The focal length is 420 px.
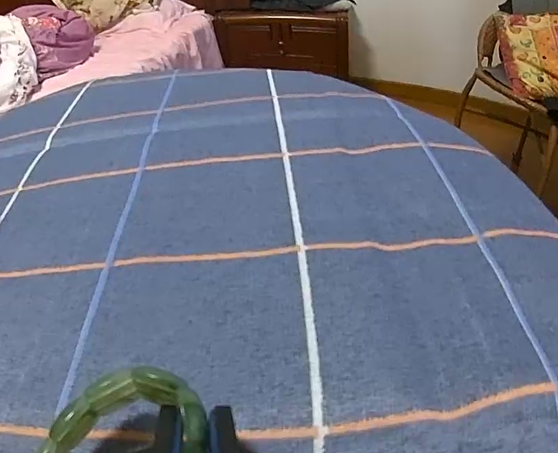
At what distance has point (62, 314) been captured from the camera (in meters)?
0.17

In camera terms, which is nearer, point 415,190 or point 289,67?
point 415,190

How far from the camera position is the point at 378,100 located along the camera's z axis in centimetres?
32.7

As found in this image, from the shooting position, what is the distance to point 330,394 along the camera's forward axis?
0.442ft

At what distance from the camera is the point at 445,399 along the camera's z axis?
12.9 cm

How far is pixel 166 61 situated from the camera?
121.7 cm

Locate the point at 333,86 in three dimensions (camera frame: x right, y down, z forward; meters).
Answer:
(0.051, -0.123, 0.353)

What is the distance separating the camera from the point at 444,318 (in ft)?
0.52

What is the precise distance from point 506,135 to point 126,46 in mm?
1602

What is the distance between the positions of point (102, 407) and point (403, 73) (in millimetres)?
2169

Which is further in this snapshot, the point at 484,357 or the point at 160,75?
the point at 160,75

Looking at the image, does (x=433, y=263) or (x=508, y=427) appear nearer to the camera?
(x=508, y=427)

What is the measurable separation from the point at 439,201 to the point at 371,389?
4.87 inches

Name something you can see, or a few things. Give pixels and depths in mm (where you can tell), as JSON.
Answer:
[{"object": "green jade bracelet", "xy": [100, 405]}, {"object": "chair", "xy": [489, 45], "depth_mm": 1221}, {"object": "bed", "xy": [133, 42], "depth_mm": 1310}]

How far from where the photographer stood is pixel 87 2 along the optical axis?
146.2cm

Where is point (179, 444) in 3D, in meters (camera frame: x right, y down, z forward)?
(-0.023, 0.052, 0.089)

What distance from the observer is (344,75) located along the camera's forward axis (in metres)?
1.64

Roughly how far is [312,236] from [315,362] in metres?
0.07
